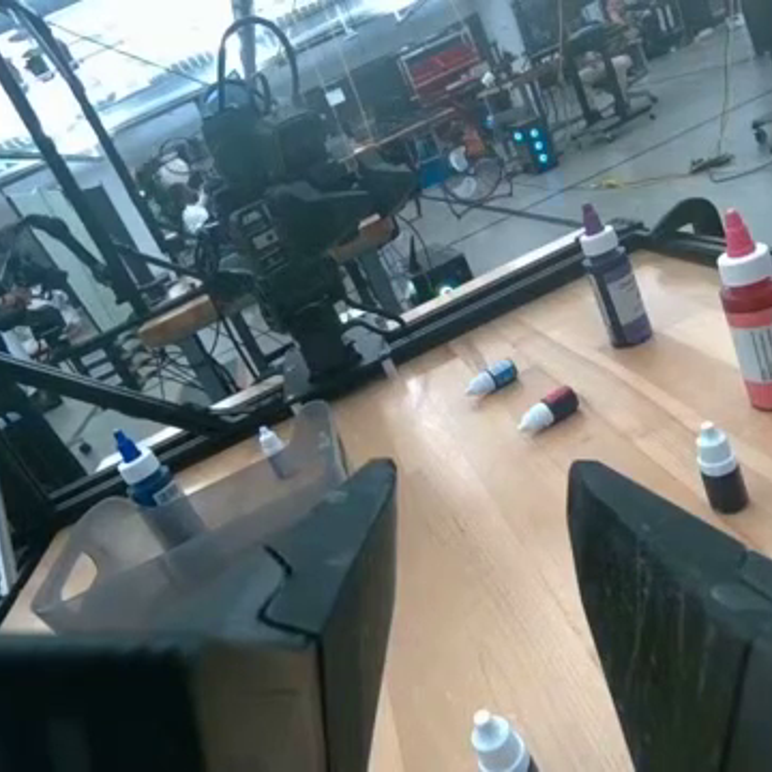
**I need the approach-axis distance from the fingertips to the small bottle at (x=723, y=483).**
20.7 cm ahead.

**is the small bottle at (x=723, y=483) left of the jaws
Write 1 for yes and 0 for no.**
0

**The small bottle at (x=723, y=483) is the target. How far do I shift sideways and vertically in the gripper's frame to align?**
It's 13.6 cm right and 10.9 cm down.

